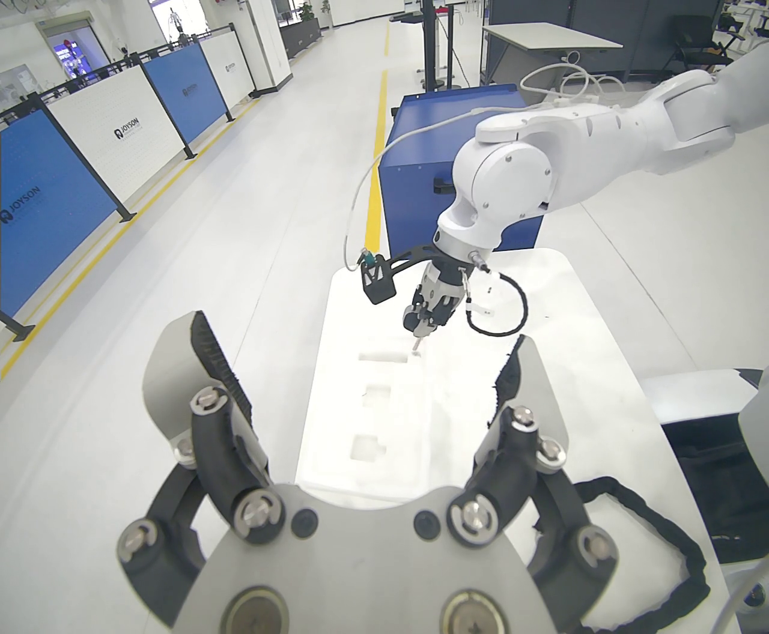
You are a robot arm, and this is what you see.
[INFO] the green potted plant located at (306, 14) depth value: 548 cm.
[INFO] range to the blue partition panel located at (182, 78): 333 cm.
